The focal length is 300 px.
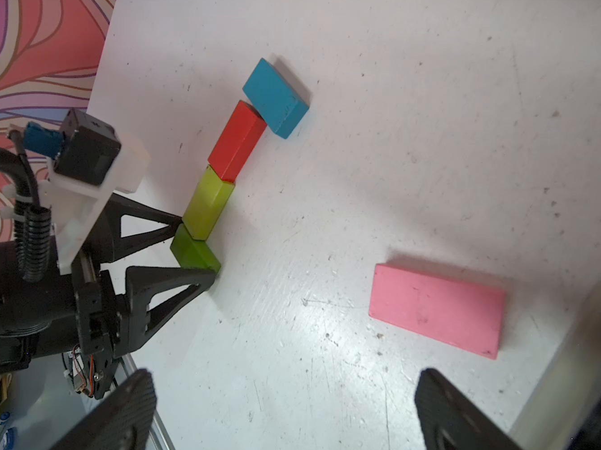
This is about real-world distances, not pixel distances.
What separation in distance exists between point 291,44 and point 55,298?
0.813 feet

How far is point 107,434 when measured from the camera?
0.071m

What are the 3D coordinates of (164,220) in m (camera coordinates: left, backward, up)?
(0.136, -0.295, 0.004)

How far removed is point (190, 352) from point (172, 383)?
1.70 inches

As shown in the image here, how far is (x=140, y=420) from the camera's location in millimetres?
86

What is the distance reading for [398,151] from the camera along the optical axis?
0.608 ft

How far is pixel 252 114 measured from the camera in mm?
244

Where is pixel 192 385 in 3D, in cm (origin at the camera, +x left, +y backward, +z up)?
(10.2, -28.4, -14.0)

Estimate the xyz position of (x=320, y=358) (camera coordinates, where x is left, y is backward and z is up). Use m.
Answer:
(-0.013, -0.208, -0.084)

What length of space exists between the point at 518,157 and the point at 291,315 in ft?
0.537

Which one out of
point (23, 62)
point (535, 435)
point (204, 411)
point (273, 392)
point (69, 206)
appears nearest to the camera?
point (535, 435)

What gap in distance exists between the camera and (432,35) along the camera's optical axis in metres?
0.178

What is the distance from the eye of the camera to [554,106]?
0.144 metres

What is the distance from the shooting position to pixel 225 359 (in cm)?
26.2

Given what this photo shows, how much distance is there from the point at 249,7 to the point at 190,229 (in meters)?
0.203

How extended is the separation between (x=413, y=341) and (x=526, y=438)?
57 millimetres

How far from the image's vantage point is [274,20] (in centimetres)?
25.5

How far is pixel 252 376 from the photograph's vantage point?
24.2cm

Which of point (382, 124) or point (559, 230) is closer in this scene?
point (559, 230)

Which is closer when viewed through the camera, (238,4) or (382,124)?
(382,124)

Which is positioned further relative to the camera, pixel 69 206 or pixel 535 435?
pixel 69 206

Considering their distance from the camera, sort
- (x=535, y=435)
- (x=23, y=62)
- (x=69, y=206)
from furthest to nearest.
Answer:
1. (x=23, y=62)
2. (x=69, y=206)
3. (x=535, y=435)

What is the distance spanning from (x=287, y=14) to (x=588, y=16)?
0.194 meters
